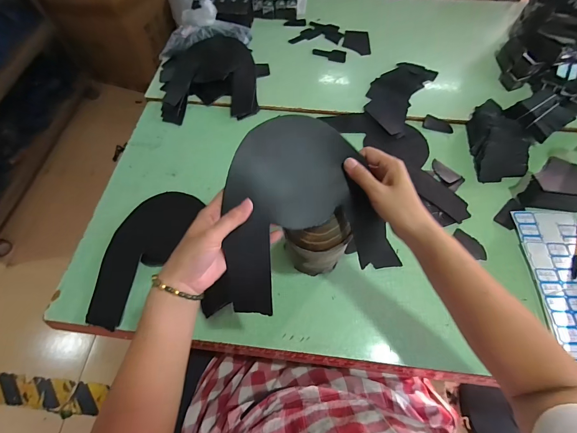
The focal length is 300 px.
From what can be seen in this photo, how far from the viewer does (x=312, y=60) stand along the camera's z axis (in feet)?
2.614

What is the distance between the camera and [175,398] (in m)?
0.327

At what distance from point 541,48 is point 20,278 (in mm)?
1985

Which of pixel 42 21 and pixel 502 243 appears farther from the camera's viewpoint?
pixel 42 21

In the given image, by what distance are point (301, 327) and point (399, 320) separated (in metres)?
0.161

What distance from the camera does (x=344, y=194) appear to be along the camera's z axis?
0.387 meters

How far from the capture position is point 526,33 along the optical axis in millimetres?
708

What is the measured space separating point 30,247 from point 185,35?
127.1 centimetres

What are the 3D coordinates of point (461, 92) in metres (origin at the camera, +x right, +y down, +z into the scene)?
(0.418, -0.300, 0.725)

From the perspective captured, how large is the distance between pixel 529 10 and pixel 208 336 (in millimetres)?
1065

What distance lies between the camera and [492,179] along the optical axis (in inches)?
24.02

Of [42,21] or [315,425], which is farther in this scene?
[42,21]

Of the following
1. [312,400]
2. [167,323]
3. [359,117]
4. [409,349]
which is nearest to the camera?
[167,323]

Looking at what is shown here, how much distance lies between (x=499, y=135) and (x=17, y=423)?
194.2 cm

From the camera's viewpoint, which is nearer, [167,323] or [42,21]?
[167,323]

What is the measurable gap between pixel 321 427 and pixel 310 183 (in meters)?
0.273

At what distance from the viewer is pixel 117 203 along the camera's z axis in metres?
0.600

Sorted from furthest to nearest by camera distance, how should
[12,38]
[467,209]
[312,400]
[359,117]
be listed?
[12,38] > [359,117] > [467,209] > [312,400]

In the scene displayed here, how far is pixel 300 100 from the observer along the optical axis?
0.732 meters

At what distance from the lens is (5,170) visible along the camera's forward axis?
1.373 metres

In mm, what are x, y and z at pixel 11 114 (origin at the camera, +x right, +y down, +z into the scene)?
(-1251, -460, 1353)

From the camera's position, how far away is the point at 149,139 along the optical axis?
679 mm

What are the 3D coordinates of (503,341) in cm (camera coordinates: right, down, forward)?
(22.9, 13.3, 31.9)
